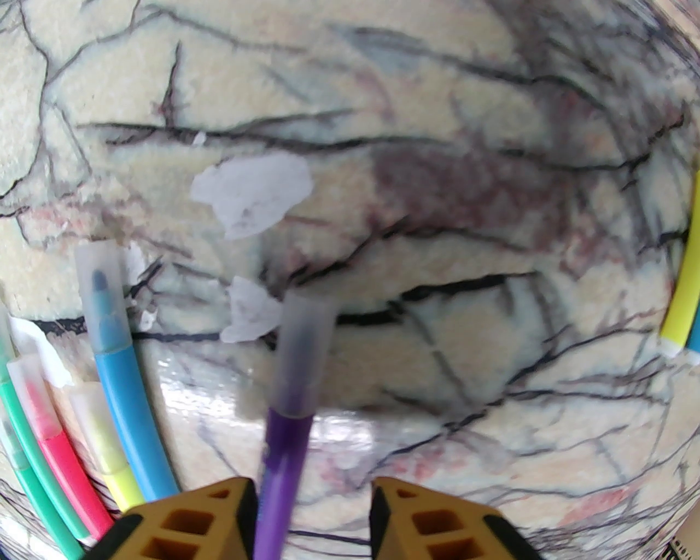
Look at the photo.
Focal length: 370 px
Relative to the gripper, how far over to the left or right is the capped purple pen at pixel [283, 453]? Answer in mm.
left: 12 mm

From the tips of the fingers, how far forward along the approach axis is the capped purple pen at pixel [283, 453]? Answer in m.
0.013 m

